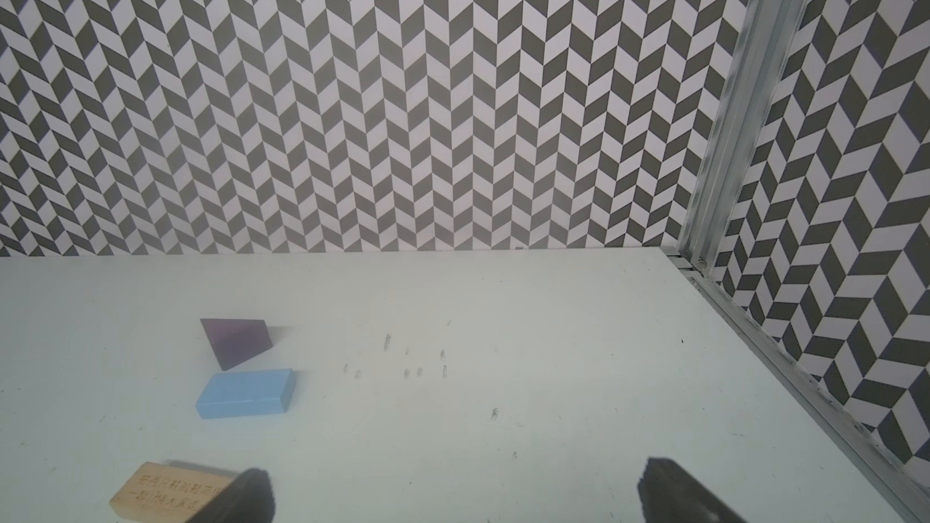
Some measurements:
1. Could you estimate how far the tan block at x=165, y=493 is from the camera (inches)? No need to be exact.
About 9 in.
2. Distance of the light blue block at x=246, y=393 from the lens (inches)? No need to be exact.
Close to 11 in.
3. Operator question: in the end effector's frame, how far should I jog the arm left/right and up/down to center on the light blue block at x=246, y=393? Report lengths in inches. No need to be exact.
Go 5 in left and 5 in down.
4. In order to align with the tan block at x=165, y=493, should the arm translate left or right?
Left, no doubt.
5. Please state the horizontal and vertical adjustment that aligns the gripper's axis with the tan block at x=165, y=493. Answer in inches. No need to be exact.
It's 6 in left and 5 in down.
